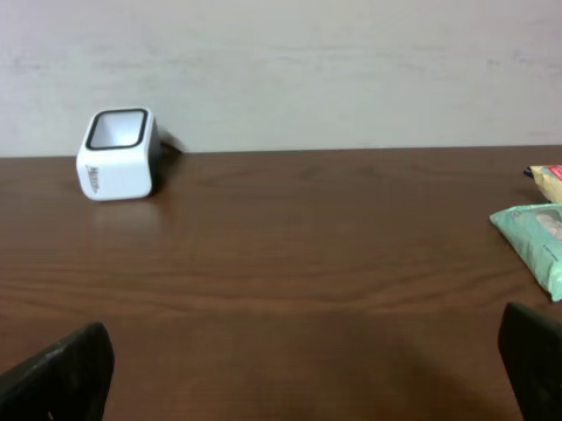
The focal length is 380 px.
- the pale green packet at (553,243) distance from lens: 0.329 m.
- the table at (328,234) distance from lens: 0.415 m.
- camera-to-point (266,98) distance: 0.570 m.
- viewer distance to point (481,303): 0.317 m.
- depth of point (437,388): 0.255 m.
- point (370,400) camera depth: 0.250 m.
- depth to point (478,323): 0.300 m.
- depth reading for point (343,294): 0.336 m.
